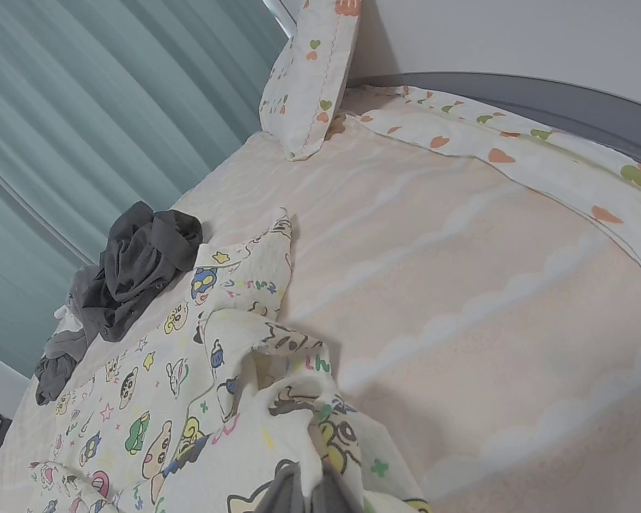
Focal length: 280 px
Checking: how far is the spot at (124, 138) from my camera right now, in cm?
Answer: 122.7 cm.
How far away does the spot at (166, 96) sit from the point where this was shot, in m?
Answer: 1.207 m.
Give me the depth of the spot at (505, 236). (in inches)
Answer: 6.8 in.
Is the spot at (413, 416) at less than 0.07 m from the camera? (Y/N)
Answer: N.
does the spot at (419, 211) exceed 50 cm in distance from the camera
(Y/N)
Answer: N.
